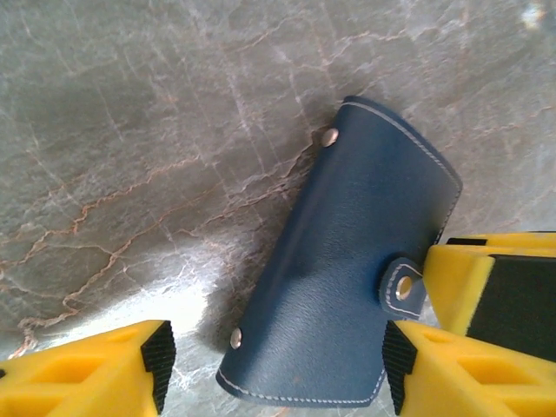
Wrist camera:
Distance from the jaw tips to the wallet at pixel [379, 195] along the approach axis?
4.3 cm

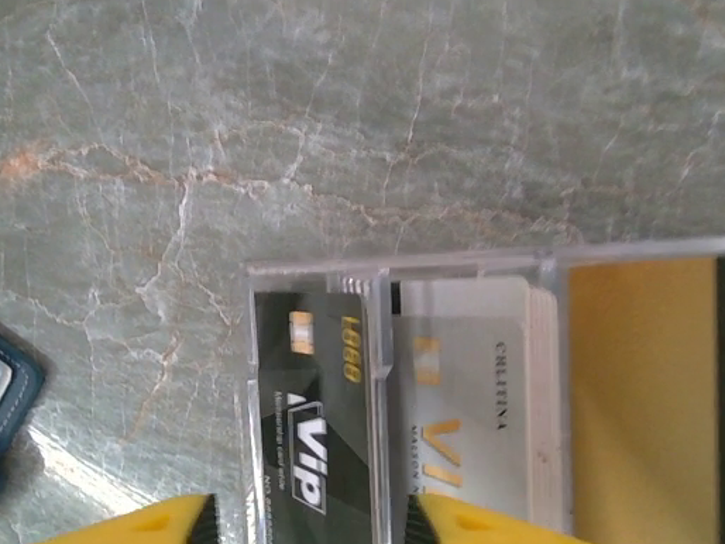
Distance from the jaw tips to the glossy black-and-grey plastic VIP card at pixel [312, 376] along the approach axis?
5.2 cm

